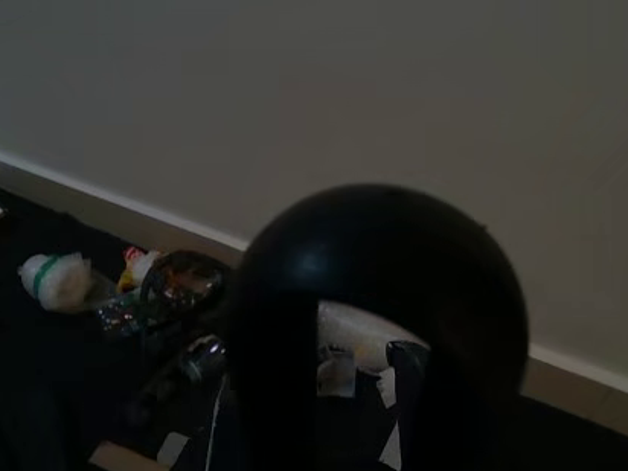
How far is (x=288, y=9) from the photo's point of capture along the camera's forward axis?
0.520m

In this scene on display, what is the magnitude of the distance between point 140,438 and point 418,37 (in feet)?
1.617

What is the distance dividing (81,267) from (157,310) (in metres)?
0.128

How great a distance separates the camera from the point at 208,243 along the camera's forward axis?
78.6 cm

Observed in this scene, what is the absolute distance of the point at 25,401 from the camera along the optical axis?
2.245 ft

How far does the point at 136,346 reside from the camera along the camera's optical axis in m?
0.743

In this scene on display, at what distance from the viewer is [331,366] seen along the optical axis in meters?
0.701

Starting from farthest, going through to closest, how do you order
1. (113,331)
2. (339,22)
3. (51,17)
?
1. (113,331)
2. (51,17)
3. (339,22)

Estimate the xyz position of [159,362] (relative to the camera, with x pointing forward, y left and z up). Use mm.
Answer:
(724, 186, -151)

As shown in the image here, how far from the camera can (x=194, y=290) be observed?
0.762 m

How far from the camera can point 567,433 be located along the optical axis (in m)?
0.671

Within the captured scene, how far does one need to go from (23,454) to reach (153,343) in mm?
181

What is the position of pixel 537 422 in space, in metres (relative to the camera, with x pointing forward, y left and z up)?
(0.676, -0.239, -0.203)

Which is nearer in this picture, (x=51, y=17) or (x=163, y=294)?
(x=51, y=17)

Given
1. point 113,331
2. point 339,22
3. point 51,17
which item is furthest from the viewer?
point 113,331

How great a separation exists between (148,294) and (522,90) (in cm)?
47.8

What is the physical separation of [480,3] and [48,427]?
0.589 m

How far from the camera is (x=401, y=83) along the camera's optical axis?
1.703 feet

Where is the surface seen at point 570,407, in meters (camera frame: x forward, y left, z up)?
(0.679, -0.275, -0.186)

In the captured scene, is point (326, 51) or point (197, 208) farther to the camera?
point (197, 208)

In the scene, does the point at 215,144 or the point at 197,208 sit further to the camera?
the point at 197,208

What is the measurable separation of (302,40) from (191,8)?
113mm

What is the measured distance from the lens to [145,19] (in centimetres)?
59.7
